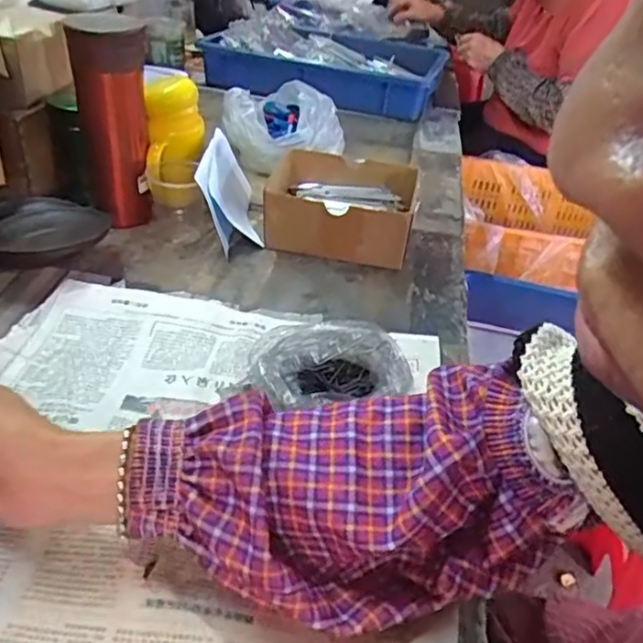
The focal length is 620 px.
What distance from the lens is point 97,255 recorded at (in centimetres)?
63.4

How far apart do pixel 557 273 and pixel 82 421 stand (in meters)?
0.806

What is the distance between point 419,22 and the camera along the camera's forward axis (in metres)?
1.590

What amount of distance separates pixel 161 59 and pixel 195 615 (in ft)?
3.255

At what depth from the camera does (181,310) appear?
1.850ft

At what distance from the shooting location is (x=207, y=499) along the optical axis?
33.0 cm

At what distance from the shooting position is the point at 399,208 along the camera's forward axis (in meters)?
0.737

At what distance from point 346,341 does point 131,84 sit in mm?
348

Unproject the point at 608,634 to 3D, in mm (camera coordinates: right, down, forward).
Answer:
(216, 236, 470)

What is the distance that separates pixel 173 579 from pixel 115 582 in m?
0.032

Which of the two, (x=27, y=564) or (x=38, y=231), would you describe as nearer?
(x=27, y=564)

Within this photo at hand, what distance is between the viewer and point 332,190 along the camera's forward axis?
2.379ft

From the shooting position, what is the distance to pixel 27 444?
1.088ft

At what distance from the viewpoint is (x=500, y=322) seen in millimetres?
883

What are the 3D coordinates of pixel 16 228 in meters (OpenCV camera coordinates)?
(-0.295, -0.090, 0.603)

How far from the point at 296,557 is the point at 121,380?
22.2 centimetres

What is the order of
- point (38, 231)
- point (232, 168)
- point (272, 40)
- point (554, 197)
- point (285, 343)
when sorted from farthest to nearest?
1. point (554, 197)
2. point (272, 40)
3. point (232, 168)
4. point (38, 231)
5. point (285, 343)

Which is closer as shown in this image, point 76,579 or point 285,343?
point 76,579

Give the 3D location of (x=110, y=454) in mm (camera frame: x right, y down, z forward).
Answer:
(-114, 72, 337)

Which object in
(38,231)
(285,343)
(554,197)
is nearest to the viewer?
(285,343)

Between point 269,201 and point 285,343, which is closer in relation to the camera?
point 285,343

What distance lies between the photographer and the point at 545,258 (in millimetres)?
1018

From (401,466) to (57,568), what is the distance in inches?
8.12
